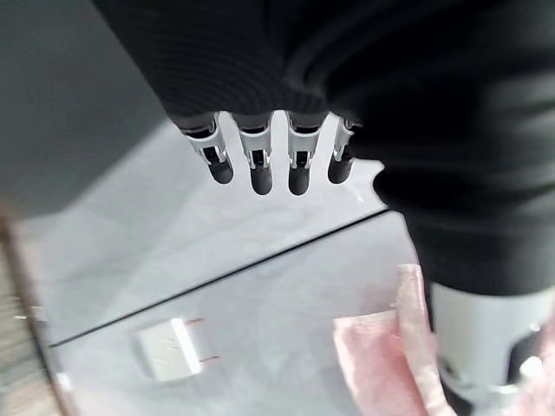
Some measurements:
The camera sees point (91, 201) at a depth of 41.7 centimeters.
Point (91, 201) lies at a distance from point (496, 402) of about 49.8 centimeters.
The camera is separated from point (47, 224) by 46.4 centimeters.
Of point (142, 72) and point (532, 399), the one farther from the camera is point (532, 399).
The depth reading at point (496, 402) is 7.9 centimeters.
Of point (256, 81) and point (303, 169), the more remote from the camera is point (303, 169).
